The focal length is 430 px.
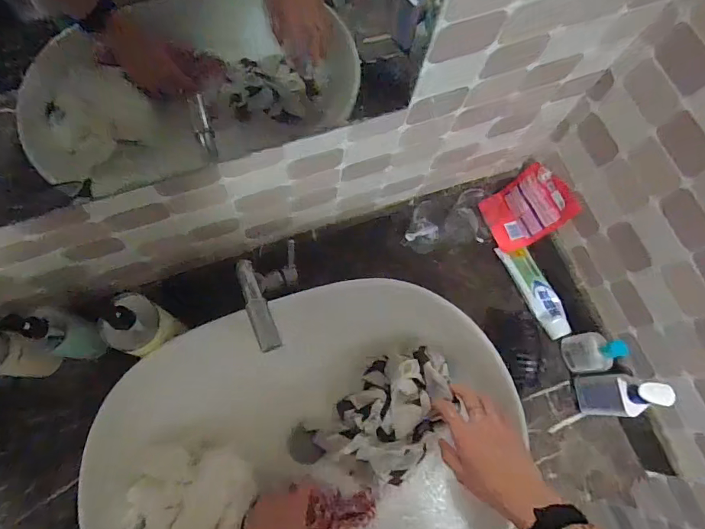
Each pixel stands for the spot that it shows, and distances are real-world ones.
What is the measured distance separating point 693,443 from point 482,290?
348 mm

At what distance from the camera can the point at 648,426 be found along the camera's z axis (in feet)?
2.35

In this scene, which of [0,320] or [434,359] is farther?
[434,359]

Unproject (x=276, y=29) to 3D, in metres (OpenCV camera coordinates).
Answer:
(-0.140, -0.423, 0.773)

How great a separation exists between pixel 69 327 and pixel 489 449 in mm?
587

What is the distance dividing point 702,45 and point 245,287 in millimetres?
559

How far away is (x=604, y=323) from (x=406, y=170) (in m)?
0.41

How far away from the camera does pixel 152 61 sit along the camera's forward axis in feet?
2.51

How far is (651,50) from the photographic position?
0.54 meters

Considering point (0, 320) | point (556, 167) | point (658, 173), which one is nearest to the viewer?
point (0, 320)

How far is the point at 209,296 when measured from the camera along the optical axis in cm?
66.4

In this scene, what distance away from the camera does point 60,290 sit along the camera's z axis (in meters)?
0.55

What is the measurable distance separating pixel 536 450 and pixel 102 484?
0.66 meters

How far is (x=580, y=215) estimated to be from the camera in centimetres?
72.8

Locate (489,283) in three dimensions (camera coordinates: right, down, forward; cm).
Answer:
(24.1, 3.5, 80.7)

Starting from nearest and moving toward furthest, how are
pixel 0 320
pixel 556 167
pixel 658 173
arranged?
pixel 0 320 < pixel 658 173 < pixel 556 167

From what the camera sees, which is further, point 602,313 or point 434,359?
point 602,313

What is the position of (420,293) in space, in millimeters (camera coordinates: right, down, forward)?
(99, 45, 671)

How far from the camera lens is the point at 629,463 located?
0.76 meters

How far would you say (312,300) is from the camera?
0.69 meters

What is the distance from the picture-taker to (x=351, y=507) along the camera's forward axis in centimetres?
62.6

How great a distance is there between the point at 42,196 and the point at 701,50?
0.75 m

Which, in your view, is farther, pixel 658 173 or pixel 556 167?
pixel 556 167
